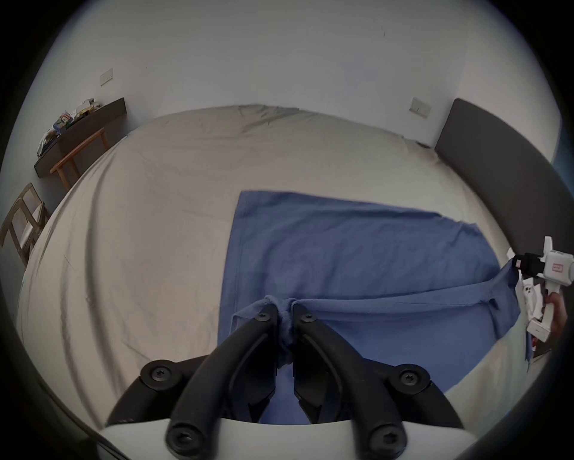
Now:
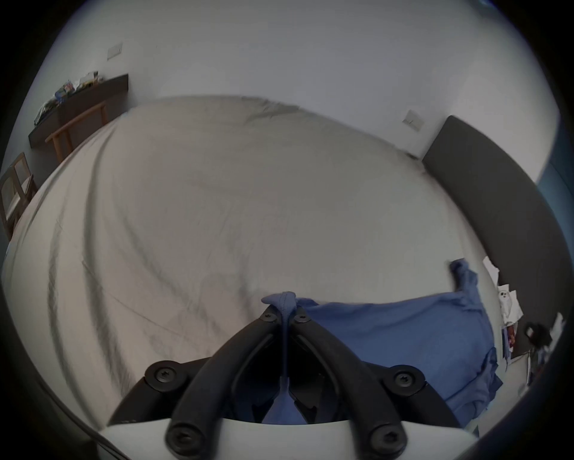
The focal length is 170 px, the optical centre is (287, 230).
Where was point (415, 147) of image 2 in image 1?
[426, 135]
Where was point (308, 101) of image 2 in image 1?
[307, 100]
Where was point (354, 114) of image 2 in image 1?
[356, 108]
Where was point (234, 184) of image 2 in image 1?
[220, 203]
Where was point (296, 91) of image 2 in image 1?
[293, 92]
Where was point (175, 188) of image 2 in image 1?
[165, 214]
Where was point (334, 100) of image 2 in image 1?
[333, 96]
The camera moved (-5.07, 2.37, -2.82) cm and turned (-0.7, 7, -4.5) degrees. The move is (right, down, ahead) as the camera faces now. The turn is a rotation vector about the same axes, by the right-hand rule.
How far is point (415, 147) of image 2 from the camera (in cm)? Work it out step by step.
Match in image 1: (426, 135)
Lens distortion: too large to triangulate
Depth ≈ 94.7 cm
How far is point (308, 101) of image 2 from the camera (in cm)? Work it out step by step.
Match in image 1: (307, 100)
Lens distortion: too large to triangulate
Depth ≈ 79.9 cm
